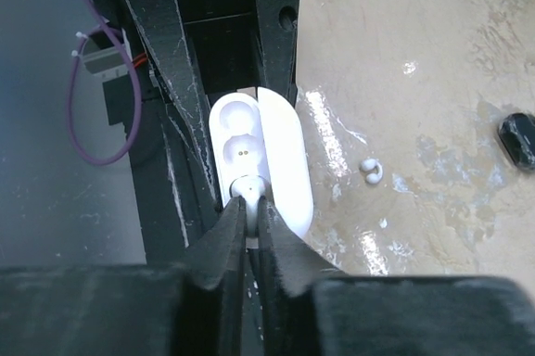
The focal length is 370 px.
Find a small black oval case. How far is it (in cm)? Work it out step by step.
Location: (522, 141)
Edge pixels: (521, 112), (521, 170)
Apparent span = 170 - 112 = 58 px
Actual span ≈ 6.1 cm
Distance = focal length * actual span / apparent span = 370 * 6.1 / 58 = 38.9 cm
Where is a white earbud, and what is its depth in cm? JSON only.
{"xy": [247, 186], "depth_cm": 14.5}
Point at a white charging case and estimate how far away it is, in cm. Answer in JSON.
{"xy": [276, 150], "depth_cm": 13.6}
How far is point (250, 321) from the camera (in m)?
0.104
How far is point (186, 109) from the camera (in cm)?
15.3
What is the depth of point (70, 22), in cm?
52.1
